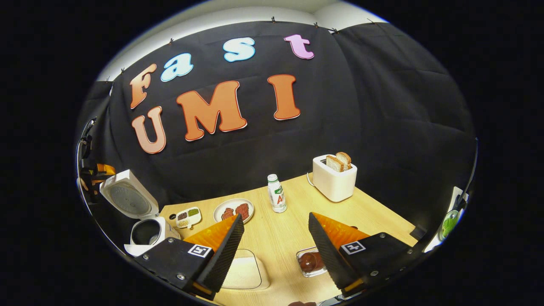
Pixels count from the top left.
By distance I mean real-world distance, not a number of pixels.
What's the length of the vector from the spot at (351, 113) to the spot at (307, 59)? Estimated: 51.9 cm.
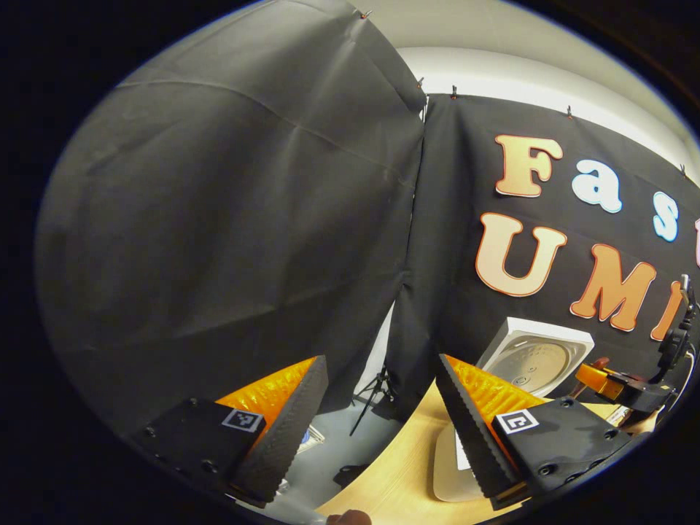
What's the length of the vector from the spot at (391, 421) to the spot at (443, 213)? Estimated: 147.2 cm.
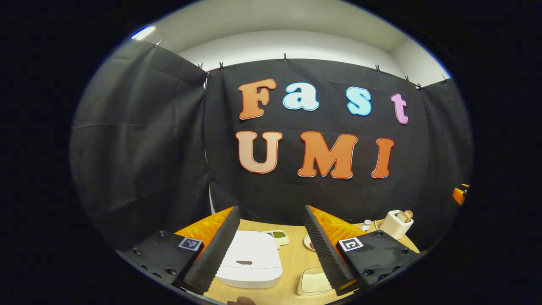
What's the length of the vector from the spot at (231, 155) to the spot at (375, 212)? Estimated: 122.9 cm.
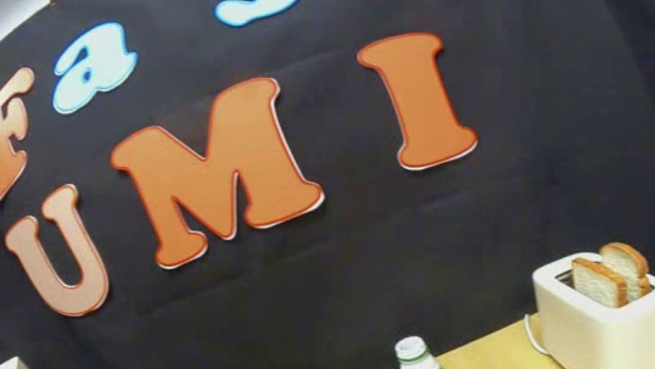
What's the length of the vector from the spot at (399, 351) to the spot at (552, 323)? Estimated: 25.4 cm.
